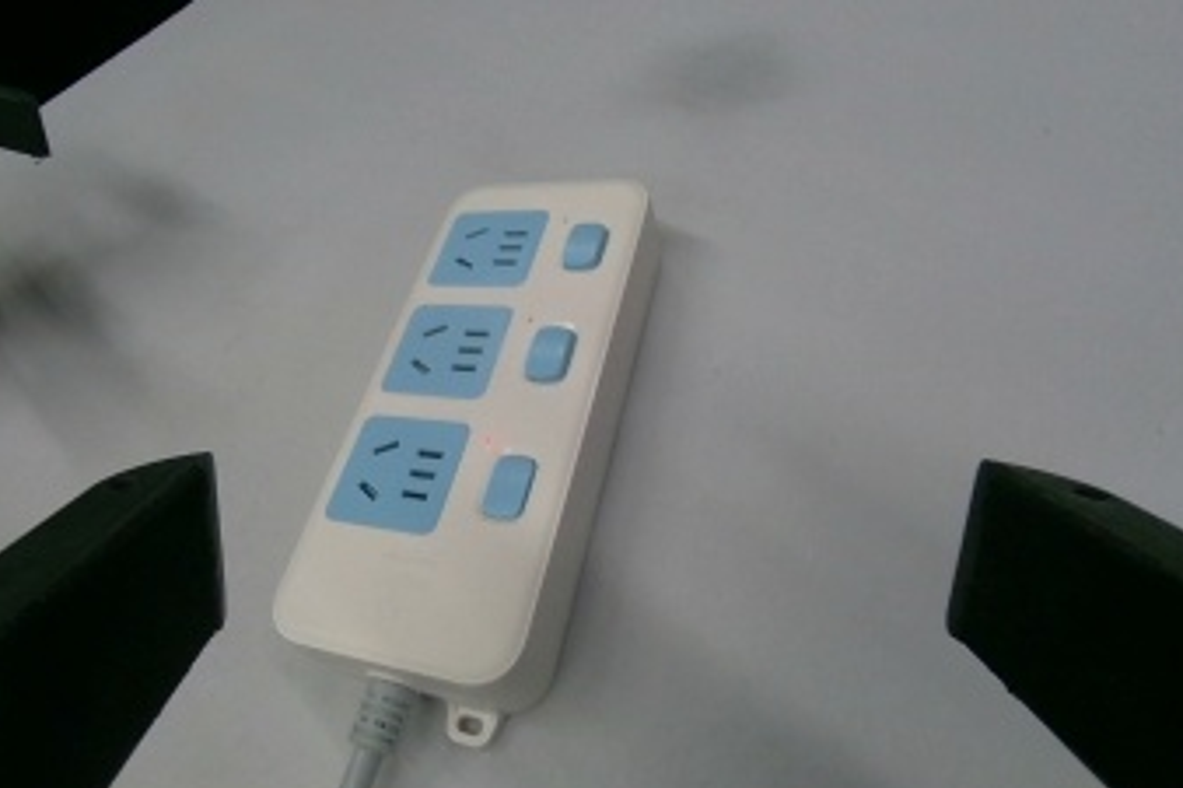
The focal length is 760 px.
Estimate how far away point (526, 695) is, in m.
0.181
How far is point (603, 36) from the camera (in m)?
0.353
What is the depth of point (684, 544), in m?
0.203
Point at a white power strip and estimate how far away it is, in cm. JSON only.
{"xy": [432, 576], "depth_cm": 18.7}
